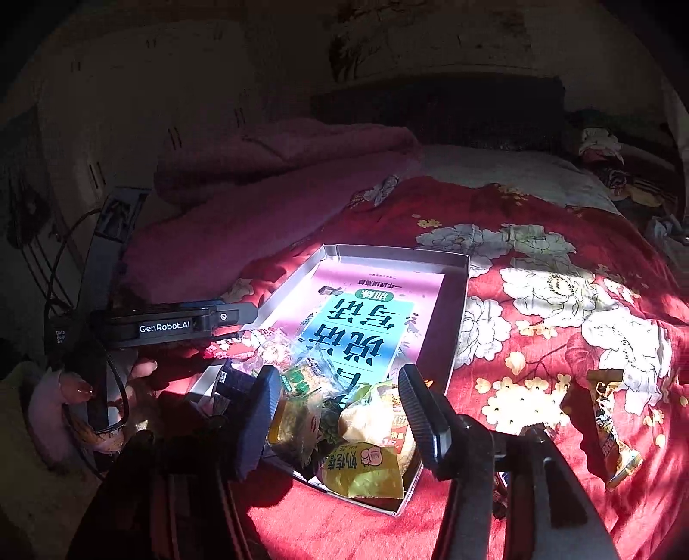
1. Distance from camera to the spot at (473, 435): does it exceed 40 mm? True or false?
True.
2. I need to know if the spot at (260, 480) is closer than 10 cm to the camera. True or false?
False.
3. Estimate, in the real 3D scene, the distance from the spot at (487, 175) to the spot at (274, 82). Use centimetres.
259.3 cm.
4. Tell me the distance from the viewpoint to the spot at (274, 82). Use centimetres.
202.5 cm.
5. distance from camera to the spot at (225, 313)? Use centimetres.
19.3 cm.
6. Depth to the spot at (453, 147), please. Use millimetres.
1354 mm.
